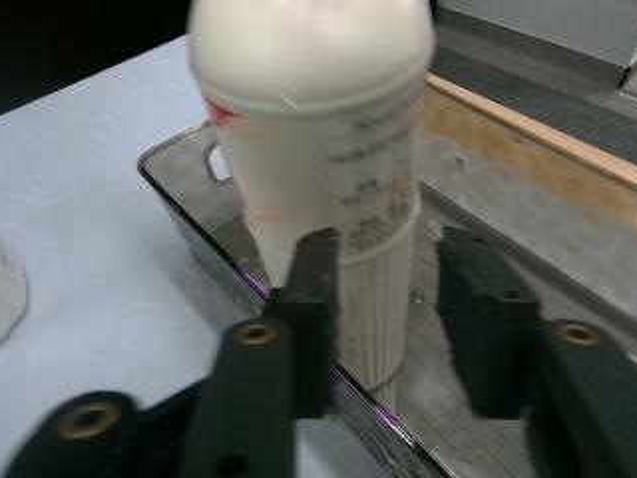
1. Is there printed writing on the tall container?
Yes, there is.
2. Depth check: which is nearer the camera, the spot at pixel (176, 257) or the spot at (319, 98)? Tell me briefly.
the spot at (319, 98)
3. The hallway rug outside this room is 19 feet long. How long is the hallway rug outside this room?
The hallway rug is 19 feet long.
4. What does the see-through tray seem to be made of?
Clear plastic
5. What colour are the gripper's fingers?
Black
